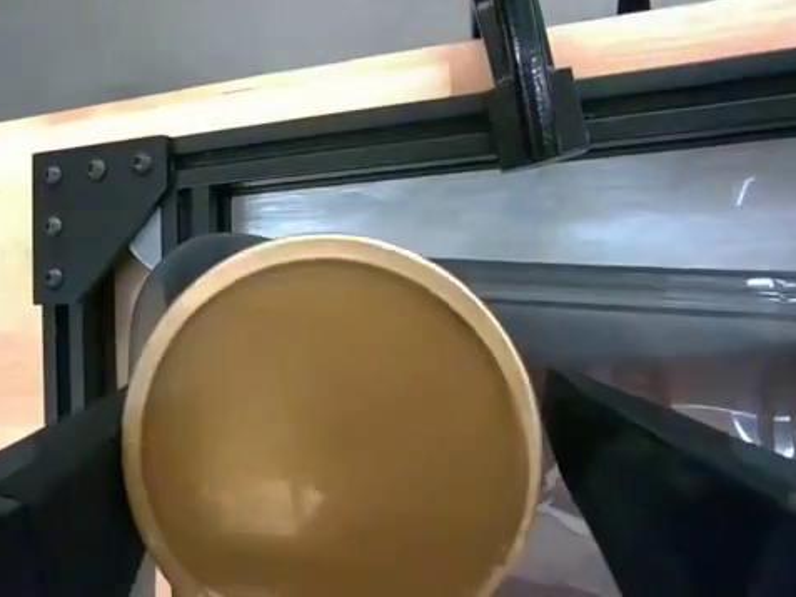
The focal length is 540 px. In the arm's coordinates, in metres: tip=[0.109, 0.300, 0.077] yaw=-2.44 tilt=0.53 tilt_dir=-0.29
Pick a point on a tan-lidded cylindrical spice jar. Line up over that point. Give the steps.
Tan-lidded cylindrical spice jar: at (332, 412)
Where the gripper would land: (369, 395)
Gap right in the image ≈ 0.001 m
Gap up in the image ≈ -0.001 m
Image right, in the arm's axes = (cos(yaw), sin(yaw)) = (cos(-2.44), sin(-2.44)) = (-0.764, -0.645)
Image up, in the arm's axes = (-sin(yaw), cos(yaw)) = (0.645, -0.764)
Move = gap right · image right + gap up · image up = 0.001 · (-0.764, -0.645) + (-0.001) · (0.645, -0.764) = (-0.001, 0.000) m
Goal = tip + move = (0.109, 0.300) + (-0.001, 0.000) = (0.108, 0.300) m
Length of the move = √((-0.001)² + 0.000²) = 0.001 m
Lined up before moving (within 0.02 m)? 0.001 < 0.02, so yes
